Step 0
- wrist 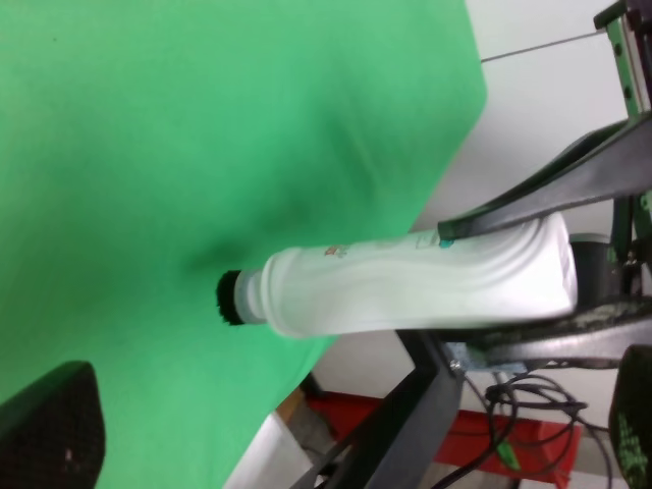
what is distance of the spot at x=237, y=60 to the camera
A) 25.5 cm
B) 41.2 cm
B) 41.2 cm
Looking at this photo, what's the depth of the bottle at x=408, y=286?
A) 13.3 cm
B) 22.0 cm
B) 22.0 cm
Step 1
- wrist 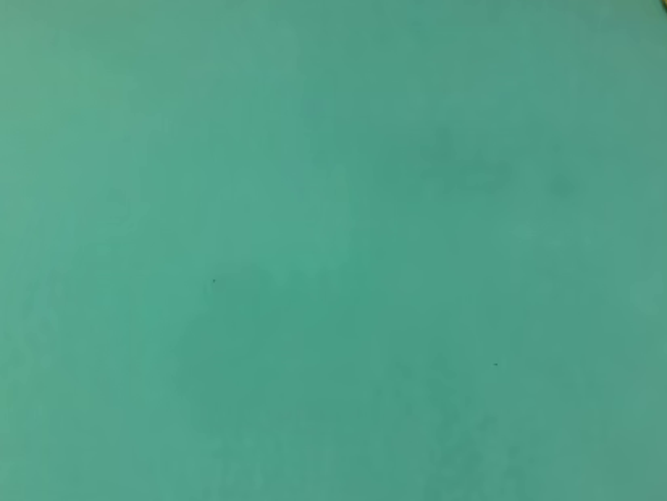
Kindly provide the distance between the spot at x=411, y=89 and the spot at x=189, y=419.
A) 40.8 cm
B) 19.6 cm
B) 19.6 cm
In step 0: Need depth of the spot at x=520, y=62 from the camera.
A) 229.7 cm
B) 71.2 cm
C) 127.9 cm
B) 71.2 cm
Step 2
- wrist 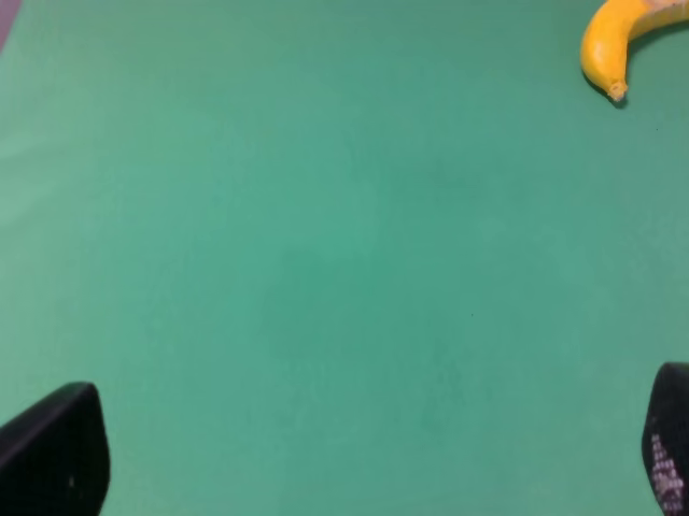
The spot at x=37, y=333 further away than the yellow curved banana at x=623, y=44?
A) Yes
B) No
B) No
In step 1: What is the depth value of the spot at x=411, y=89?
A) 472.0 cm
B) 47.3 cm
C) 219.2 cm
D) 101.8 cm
B) 47.3 cm
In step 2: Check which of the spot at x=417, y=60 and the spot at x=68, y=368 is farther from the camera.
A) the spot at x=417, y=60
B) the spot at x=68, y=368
A) the spot at x=417, y=60
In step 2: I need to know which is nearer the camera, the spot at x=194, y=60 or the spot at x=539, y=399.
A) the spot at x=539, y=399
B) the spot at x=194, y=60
A) the spot at x=539, y=399
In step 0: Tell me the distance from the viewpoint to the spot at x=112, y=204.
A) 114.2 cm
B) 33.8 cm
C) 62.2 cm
B) 33.8 cm
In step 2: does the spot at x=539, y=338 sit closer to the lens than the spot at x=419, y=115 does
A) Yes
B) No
A) Yes
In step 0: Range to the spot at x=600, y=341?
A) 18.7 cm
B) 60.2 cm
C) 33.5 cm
A) 18.7 cm
